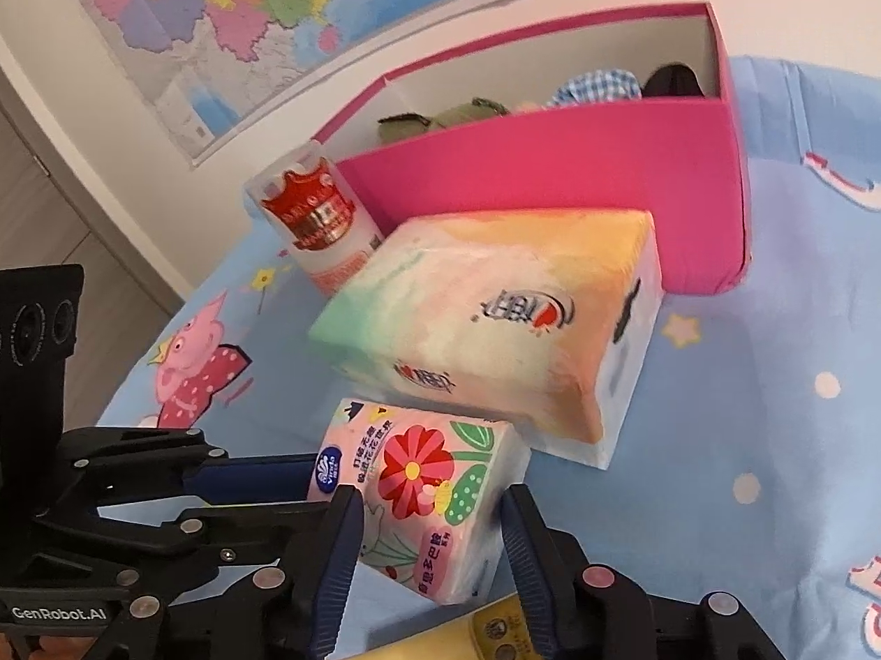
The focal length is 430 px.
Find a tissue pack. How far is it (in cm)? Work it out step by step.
Pixel: (431, 476)
Edge pixels: (388, 575), (436, 413)
Span in pixels = √((436 − 388)² + (575 − 413)²) = 169 px
True span ≈ 5.2 cm
Depth = focal length × true span ÷ span in pixels = 430 × 5.2 ÷ 169 = 13.2 cm
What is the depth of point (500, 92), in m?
0.287
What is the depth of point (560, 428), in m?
0.129
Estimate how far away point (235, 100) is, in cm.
47.5
